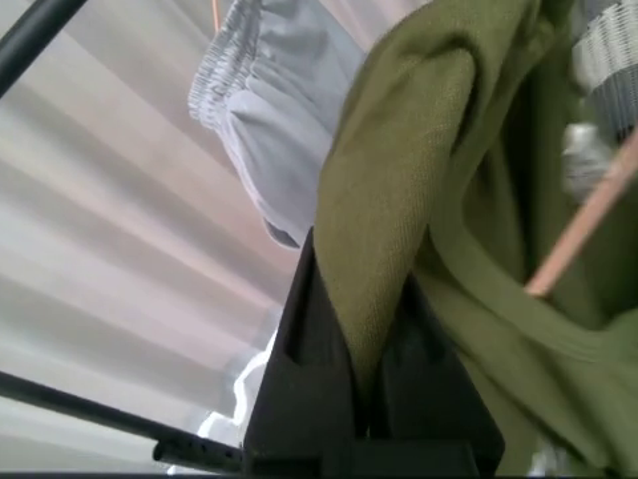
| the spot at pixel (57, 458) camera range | 124.6 centimeters. |
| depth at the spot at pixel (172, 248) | 120.5 centimeters. |
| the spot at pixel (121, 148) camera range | 103.1 centimeters. |
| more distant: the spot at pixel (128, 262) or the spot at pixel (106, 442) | The spot at pixel (106, 442). |
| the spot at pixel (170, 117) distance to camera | 106.9 centimeters. |
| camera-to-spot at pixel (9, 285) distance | 99.4 centimeters. |
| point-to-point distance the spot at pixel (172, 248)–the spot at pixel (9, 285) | 39.2 centimeters. |
